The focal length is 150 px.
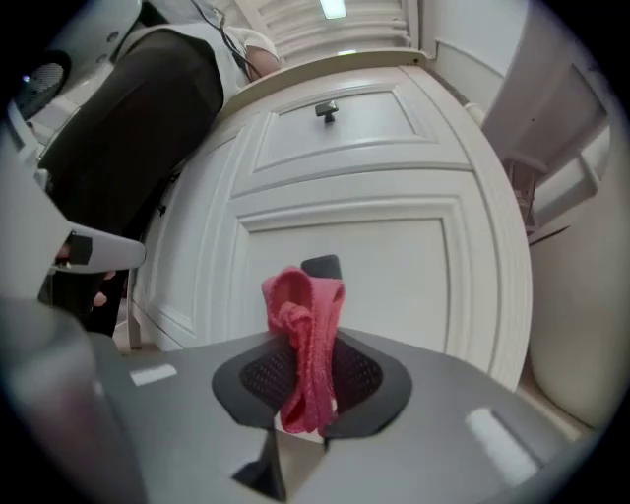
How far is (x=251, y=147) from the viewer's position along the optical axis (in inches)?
7.79

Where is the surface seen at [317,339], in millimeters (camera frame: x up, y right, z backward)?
(-50, 1, -77)

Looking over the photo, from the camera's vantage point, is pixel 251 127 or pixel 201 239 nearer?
pixel 201 239

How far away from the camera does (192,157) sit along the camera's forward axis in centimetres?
30.0

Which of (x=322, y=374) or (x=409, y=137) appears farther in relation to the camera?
(x=409, y=137)

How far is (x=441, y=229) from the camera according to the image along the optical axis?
9.9 cm

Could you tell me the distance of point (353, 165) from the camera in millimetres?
131

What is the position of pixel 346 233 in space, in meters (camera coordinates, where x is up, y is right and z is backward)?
(0.015, 0.025, -0.123)

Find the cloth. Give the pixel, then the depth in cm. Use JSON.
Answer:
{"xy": [306, 334], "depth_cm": 7.5}

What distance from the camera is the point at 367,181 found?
0.401 ft

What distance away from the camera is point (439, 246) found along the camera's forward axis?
98mm

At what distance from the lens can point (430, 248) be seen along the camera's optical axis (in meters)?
0.10

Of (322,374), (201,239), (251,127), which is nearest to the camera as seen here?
(322,374)

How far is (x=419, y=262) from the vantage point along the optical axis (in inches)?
3.97

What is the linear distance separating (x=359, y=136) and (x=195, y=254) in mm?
275

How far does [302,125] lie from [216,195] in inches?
6.62

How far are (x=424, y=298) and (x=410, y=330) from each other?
0.086ft

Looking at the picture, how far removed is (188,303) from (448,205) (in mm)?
335
